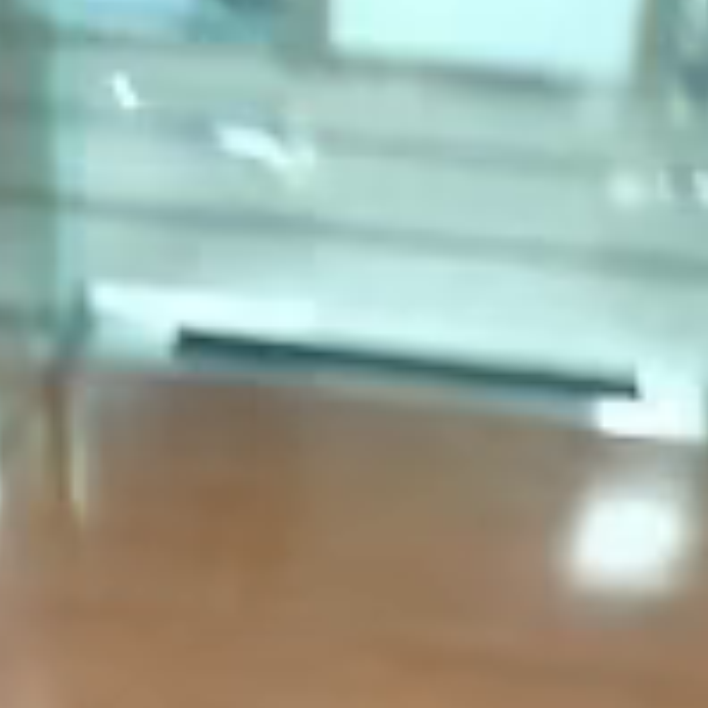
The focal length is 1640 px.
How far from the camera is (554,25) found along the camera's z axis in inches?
57.54

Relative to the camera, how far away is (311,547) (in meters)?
1.280

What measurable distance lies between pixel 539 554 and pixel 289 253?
0.434 metres

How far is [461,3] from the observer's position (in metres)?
1.462

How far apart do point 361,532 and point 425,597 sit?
96 mm

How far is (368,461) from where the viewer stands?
1.402 meters

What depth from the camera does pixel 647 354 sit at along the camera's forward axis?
1.593 m

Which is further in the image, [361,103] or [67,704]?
[361,103]

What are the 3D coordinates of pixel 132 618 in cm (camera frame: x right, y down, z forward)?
(-16.2, 19.2, 117.9)

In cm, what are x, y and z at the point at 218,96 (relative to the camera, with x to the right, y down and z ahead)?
(-12.2, -22.9, 151.9)

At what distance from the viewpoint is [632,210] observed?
5.007 ft

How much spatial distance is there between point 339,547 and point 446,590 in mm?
97

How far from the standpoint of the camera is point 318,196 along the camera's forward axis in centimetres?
155.3

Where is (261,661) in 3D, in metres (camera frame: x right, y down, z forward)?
(-0.066, 0.217, 1.146)

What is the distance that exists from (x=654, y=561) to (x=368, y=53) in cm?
51.8

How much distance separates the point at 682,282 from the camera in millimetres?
1549

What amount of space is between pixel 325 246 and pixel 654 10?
0.360 m

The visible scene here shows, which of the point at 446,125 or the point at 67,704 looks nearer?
the point at 67,704

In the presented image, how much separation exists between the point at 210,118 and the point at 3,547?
474 millimetres

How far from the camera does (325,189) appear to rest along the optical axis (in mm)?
1550
